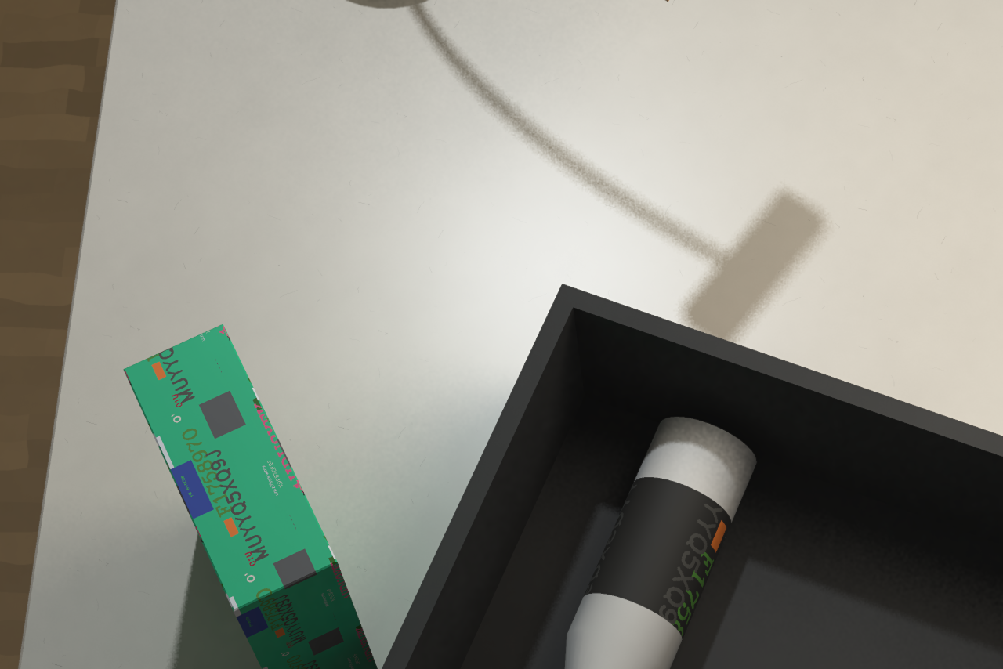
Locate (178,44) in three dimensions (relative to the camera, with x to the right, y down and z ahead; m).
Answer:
(-0.209, -0.188, 1.703)

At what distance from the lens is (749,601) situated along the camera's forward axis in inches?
58.97

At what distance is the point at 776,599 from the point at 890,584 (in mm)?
66

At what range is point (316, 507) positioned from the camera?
1.549 m

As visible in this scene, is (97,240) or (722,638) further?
(97,240)

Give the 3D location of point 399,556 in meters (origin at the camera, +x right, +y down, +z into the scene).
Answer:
(-0.060, 0.129, 1.531)

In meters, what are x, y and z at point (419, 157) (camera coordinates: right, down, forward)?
(-0.051, -0.111, 1.650)

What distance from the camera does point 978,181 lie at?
63.37 inches

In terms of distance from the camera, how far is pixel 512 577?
151.6cm

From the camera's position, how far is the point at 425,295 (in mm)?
1606

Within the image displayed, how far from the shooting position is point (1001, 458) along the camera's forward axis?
55.18 inches

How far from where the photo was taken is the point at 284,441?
1.570m

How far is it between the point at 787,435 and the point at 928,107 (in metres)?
0.267

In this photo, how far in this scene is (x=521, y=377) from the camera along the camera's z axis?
1.443 m

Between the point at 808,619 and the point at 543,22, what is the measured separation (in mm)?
438

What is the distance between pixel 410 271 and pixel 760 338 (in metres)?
0.218

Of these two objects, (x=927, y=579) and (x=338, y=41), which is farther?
(x=338, y=41)

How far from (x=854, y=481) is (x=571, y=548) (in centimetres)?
16.7

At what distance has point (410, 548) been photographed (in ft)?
5.029

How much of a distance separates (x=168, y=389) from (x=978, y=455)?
1.420ft
